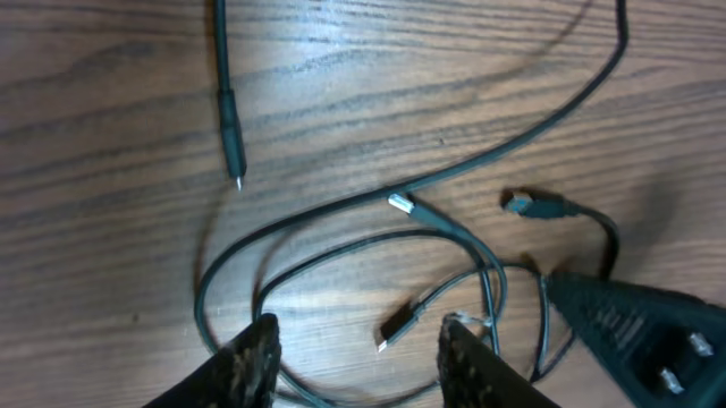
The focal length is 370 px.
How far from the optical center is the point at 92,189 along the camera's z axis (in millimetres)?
147

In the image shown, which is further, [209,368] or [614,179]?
[614,179]

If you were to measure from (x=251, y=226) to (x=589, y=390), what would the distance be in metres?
0.32

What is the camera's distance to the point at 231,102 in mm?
148

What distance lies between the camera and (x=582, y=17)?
179 millimetres

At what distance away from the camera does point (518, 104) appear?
0.615ft

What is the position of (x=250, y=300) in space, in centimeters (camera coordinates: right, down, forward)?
(-5.8, 4.9, 18.7)

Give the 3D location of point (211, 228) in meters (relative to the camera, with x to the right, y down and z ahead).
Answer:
(-0.069, 0.011, 0.167)

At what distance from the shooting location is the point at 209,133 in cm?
15.1

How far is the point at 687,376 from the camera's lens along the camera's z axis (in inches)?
6.55

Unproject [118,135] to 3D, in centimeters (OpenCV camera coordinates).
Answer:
(-9.6, -2.7, 14.2)

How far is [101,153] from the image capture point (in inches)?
5.63

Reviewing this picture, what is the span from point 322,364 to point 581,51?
22.1 cm

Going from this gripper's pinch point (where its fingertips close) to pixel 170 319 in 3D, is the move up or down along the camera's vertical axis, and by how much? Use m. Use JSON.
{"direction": "down", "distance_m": 0.022}

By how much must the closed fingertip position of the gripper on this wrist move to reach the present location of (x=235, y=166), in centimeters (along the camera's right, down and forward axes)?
(-5.4, -5.0, 6.1)

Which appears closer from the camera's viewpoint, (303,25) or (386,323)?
(303,25)

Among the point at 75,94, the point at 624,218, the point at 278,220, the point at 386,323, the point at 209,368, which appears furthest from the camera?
the point at 624,218

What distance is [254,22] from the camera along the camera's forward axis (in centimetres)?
14.1

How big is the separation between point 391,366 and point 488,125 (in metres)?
0.16

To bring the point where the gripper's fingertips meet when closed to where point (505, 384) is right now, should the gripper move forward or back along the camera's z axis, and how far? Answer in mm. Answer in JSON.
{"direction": "back", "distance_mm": 35}

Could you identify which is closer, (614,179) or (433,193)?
(433,193)

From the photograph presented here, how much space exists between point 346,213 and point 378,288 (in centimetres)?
5.1

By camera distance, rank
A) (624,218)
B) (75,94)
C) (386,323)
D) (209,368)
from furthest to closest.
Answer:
(624,218), (386,323), (75,94), (209,368)

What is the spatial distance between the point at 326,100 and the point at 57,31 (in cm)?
9.6

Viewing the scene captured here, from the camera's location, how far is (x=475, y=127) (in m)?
0.18

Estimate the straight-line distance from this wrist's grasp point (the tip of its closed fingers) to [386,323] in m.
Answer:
0.13

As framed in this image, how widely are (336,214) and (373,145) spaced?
3.8 cm
